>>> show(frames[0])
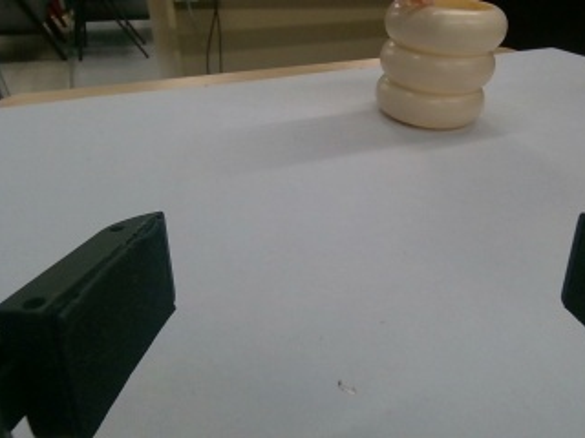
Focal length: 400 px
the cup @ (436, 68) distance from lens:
320 millimeters.
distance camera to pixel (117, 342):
73 millimeters.
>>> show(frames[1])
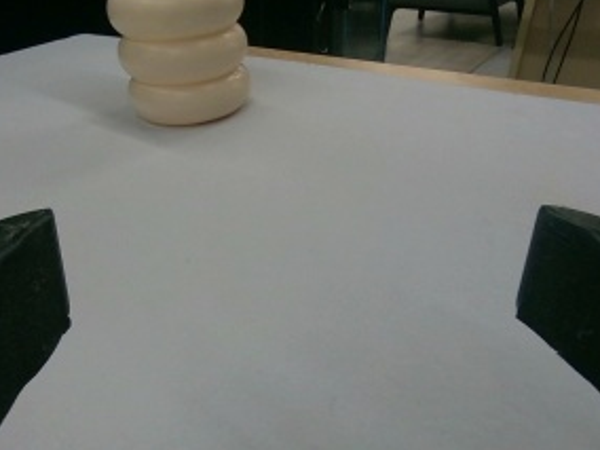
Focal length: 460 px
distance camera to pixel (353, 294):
202 millimeters.
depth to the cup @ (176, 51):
324 millimeters.
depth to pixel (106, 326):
187 millimeters.
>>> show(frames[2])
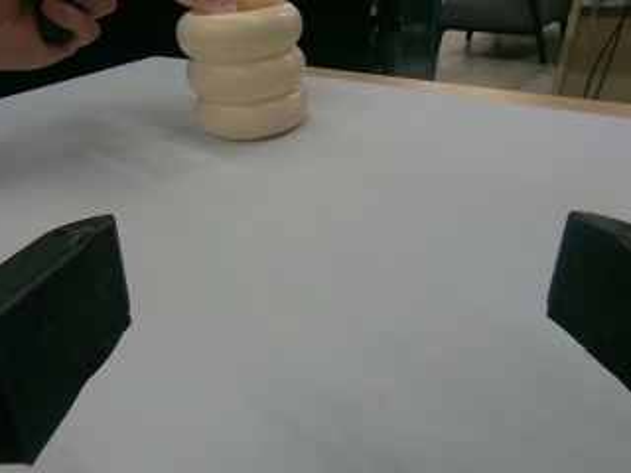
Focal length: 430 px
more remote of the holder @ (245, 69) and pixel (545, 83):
Pixel (545, 83).
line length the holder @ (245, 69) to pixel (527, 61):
3319 millimeters.
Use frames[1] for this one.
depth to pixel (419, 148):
316 millimeters.
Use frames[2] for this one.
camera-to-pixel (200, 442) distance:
148 millimeters.
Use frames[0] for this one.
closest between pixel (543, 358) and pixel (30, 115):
Pixel (543, 358).
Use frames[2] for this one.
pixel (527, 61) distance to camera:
3048 millimeters.
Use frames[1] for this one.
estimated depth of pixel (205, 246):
232 millimeters.
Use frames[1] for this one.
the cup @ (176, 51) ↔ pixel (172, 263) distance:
179 millimeters.
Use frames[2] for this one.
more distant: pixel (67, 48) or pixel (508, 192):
Pixel (67, 48).
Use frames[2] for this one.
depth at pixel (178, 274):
226 millimeters.
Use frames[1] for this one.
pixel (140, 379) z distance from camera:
165 millimeters.
